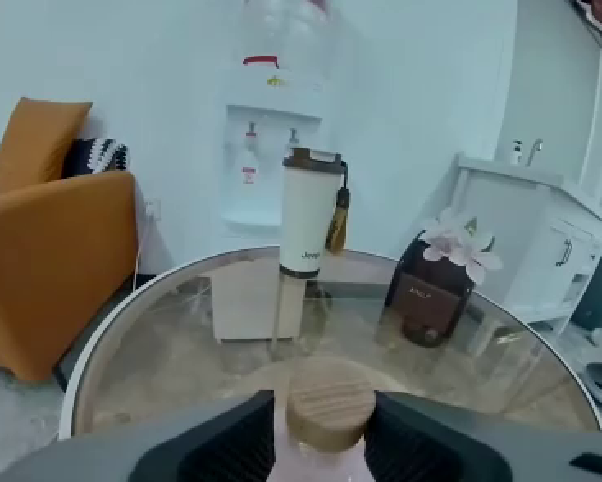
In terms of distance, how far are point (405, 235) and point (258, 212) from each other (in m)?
0.786

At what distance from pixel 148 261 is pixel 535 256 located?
160.5cm

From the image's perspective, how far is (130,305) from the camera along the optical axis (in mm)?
256

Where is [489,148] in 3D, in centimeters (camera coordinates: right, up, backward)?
(96.6, 51.1, -105.9)

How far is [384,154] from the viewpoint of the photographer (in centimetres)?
100.9

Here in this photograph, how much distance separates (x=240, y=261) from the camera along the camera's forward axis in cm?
44.1

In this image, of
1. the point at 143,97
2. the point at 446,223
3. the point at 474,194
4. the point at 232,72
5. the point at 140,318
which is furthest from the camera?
the point at 474,194

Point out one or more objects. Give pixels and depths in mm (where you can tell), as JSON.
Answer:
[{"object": "tall white flask", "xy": [309, 225], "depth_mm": 363}, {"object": "water dispenser", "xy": [281, 135]}, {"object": "flower", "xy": [458, 250], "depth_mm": 261}, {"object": "beige box", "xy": [243, 302]}, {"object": "orange sofa", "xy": [25, 258]}, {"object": "round glass table", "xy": [164, 356]}]

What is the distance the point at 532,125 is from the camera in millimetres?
1043

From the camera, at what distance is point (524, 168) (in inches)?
27.71

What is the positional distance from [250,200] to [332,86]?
1.927 ft

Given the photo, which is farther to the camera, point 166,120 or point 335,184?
point 166,120

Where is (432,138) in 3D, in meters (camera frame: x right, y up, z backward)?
(0.587, 0.481, -1.009)

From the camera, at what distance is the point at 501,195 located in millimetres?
830

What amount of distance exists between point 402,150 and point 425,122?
172 millimetres

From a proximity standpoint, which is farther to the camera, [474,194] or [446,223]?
[474,194]

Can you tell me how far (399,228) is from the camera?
113.9 cm

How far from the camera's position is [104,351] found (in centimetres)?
19.2
